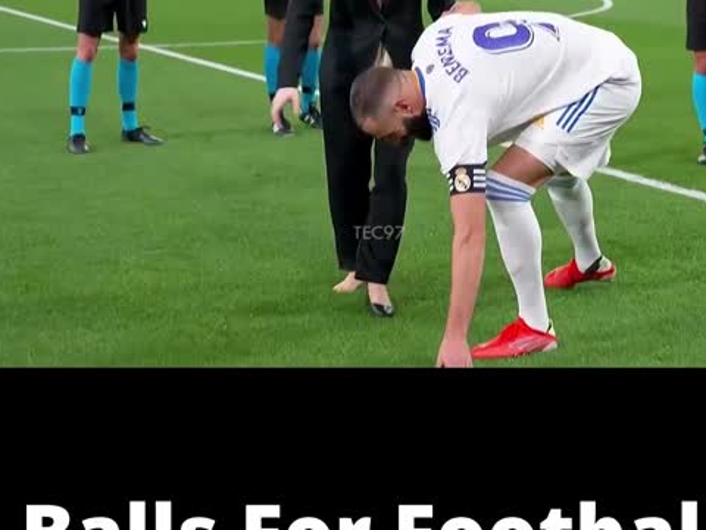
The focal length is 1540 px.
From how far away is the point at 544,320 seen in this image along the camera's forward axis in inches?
226

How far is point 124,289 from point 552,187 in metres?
1.89

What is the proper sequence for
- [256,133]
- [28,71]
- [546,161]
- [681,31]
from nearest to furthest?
[546,161] → [256,133] → [28,71] → [681,31]

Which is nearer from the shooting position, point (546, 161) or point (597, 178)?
point (546, 161)

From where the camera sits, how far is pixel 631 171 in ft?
30.2

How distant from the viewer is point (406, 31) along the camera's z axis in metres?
6.40

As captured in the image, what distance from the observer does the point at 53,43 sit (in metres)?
16.3

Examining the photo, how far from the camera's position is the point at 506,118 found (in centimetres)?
557

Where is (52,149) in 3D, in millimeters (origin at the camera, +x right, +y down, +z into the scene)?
(-1980, -760, 10207)

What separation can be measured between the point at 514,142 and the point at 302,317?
1.17 meters

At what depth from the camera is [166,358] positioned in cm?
572

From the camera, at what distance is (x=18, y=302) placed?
6474mm

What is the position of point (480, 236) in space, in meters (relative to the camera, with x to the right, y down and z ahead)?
(0.42, -0.09, 5.05)

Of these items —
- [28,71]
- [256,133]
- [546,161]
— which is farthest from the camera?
[28,71]

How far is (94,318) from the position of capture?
625 cm

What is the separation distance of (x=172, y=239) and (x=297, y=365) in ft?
7.16

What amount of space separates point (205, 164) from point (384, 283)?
3.52 m

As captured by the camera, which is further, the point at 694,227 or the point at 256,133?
the point at 256,133

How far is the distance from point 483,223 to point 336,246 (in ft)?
6.60

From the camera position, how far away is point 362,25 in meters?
6.39

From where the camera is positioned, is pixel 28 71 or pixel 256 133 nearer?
pixel 256 133

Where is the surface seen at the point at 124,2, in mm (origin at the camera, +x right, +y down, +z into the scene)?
(-1500, -1722, 10160)

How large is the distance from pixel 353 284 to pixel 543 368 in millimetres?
1460
